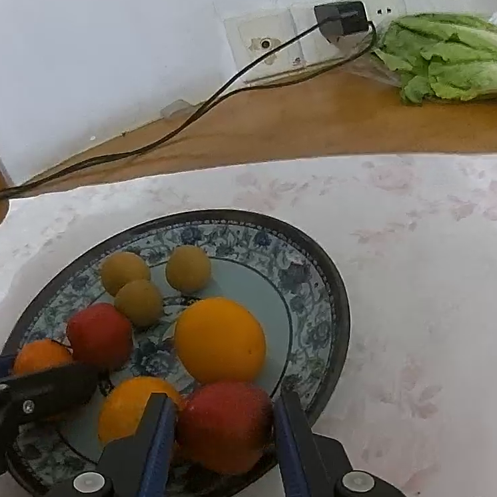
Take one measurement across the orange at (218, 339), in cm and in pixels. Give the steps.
Actual span ≈ 3.5 cm
Edges: (174, 341), (264, 338)
Span in the image = sqrt((264 - 174)^2 + (341 - 338)^2) = 90 px
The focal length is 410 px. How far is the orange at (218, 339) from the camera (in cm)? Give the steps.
Distance = focal length * actual span / span in the image = 410 * 3.5 / 90 = 15.9 cm
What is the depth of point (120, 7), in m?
0.38
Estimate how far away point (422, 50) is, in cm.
32.7
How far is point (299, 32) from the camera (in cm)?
44.3
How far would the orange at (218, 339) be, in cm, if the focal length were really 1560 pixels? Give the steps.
Distance = focal length * actual span / span in the image = 1560 * 3.5 / 90 = 60.7 cm
